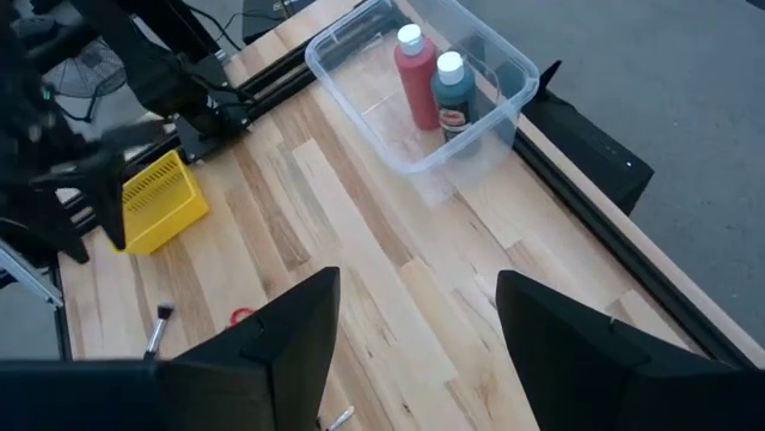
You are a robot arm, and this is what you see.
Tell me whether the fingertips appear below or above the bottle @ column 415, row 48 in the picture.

The fingertips appear below the bottle @ column 415, row 48 in the picture.

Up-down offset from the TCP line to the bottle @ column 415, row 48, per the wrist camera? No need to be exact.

82 millimeters up in the tool frame.

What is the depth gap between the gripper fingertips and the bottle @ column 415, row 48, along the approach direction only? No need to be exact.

400 millimeters.

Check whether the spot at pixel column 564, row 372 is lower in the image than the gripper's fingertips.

Yes.

